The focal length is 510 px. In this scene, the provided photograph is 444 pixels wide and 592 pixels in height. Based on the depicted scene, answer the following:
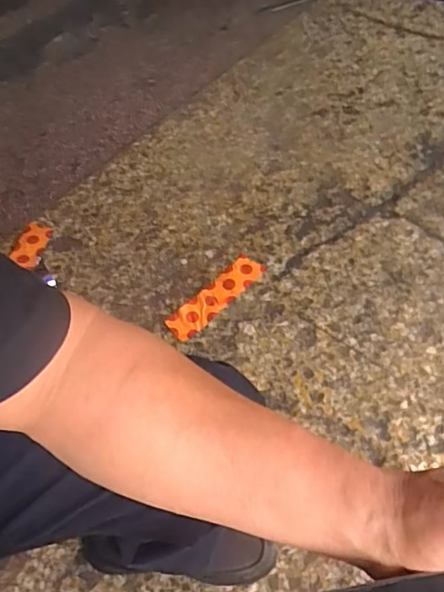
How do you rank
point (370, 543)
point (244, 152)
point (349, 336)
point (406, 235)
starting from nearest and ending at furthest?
point (370, 543)
point (349, 336)
point (406, 235)
point (244, 152)

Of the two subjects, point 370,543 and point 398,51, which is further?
point 398,51

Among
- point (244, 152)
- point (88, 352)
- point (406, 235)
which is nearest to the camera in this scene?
point (88, 352)

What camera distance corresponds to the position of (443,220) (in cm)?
104.0

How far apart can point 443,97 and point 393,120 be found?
158 mm

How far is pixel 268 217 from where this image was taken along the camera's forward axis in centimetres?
106.1

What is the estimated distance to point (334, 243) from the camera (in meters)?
1.019

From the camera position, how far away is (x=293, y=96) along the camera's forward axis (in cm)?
130.2

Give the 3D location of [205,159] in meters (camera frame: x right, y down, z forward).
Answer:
(-0.040, -0.316, 1.188)

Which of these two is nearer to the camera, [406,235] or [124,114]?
[406,235]

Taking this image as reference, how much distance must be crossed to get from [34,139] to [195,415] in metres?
1.133

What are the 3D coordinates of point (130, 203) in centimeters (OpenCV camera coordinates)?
(-19.9, -19.9, 109.9)

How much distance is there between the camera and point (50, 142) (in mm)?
1228

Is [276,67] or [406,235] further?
[276,67]

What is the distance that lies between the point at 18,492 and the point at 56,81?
125.4 cm

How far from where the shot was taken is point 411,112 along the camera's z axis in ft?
4.047

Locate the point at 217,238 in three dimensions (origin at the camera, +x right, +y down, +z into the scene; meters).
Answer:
(-0.009, -0.117, 1.037)

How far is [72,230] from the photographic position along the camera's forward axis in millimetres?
1058

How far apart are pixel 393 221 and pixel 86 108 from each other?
792mm

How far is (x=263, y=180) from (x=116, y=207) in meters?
0.325

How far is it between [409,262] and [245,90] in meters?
0.650

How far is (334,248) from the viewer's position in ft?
3.319

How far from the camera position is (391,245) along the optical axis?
39.51 inches
